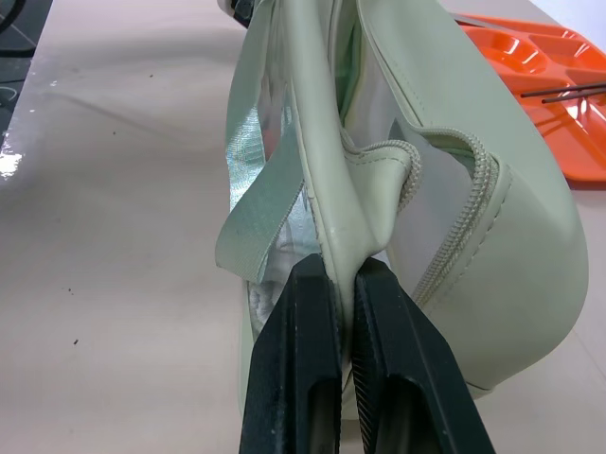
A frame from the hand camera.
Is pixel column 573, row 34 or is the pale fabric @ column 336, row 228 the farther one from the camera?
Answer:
pixel column 573, row 34
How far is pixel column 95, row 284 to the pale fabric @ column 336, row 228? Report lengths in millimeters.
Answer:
~199 mm
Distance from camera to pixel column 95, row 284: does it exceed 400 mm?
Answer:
no
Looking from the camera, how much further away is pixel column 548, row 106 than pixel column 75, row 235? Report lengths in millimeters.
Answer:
~205 mm
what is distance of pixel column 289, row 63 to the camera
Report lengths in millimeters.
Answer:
~114 mm
